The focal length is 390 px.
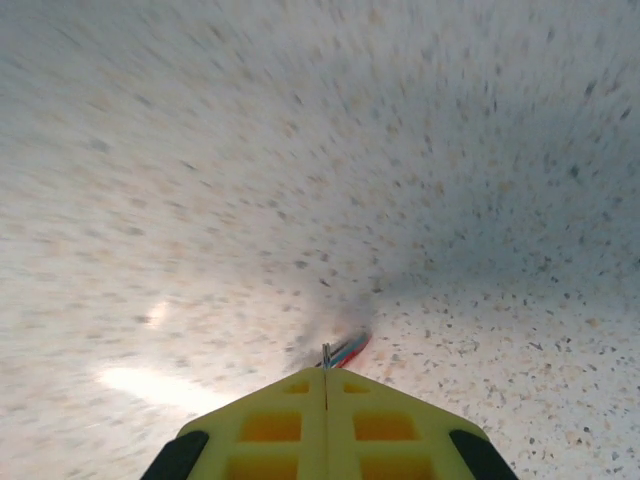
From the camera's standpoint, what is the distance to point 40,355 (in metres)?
0.166

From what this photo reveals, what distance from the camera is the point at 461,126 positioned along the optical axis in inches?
5.92

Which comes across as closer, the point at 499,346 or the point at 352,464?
the point at 352,464

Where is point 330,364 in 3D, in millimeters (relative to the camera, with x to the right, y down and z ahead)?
(4, 47, 152)

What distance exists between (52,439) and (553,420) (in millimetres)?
207

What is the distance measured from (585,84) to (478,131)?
0.043m

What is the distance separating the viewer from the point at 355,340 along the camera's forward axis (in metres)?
0.156

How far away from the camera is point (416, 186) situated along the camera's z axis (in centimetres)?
15.2

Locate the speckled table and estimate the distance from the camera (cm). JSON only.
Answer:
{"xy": [200, 150], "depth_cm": 15.8}

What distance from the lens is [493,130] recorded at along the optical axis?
5.88 inches

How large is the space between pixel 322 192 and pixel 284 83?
46 millimetres

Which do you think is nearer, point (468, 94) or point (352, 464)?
point (352, 464)

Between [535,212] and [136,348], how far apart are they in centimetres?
16.9

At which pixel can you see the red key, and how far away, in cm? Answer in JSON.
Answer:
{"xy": [347, 351], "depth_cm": 15.6}

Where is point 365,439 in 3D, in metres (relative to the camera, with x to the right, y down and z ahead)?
(0.008, 0.036, 0.073)

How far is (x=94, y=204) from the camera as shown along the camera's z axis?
162 mm

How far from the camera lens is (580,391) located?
15.0 cm

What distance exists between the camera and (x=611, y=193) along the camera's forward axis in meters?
0.147
